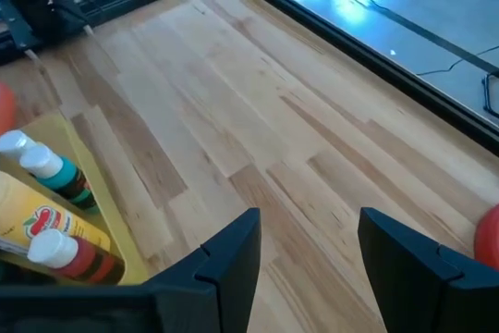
Input: So in this frame, is the gripper off to the left or the right of the cap at (53, 251)?
A: left
B: right
Output: B
Input: Assuming the gripper stays put, which way should the larger yellowish bottle be moved to align with it? Choose left or right.
A: right
B: left
Output: A
